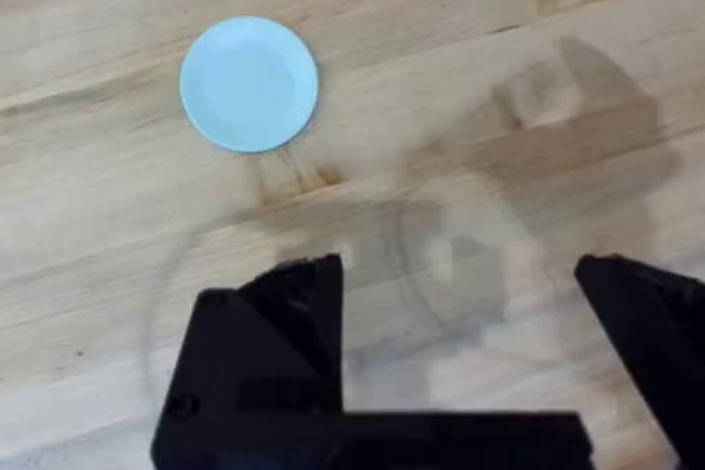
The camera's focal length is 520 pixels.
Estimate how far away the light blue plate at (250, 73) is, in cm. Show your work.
True span: about 11.4 cm
Edges: (180, 85), (317, 85)
Span in pixels = 317 - 180 = 137 px
Distance = focal length * true span / span in pixels = 520 * 11.4 / 137 = 43.3 cm
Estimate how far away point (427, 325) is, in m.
0.445
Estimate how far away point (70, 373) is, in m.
0.428
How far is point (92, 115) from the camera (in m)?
0.437
